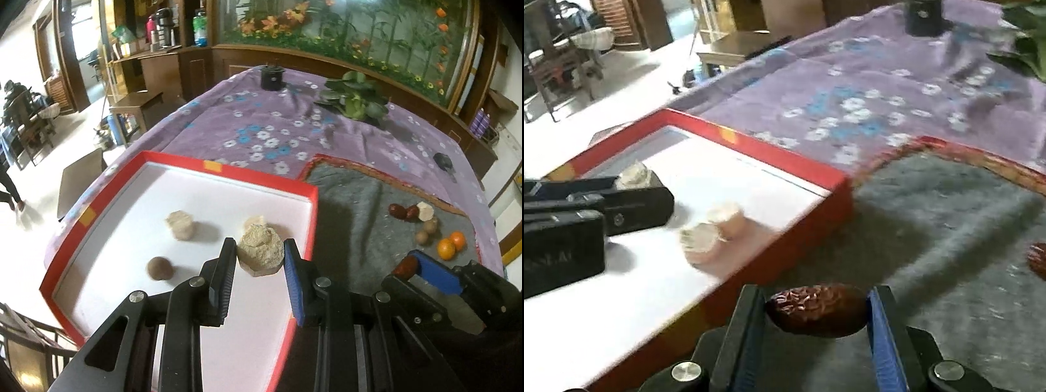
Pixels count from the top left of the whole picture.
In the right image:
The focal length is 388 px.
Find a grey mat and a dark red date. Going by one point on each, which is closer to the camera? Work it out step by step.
Grey mat: at (963, 230), depth ≈ 23.2 cm
Dark red date: at (817, 310), depth ≈ 11.5 cm
Depths: 11.5 < 23.2
Answer: dark red date
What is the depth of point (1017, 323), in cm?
18.2
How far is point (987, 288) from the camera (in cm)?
20.2
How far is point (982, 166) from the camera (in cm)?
26.8
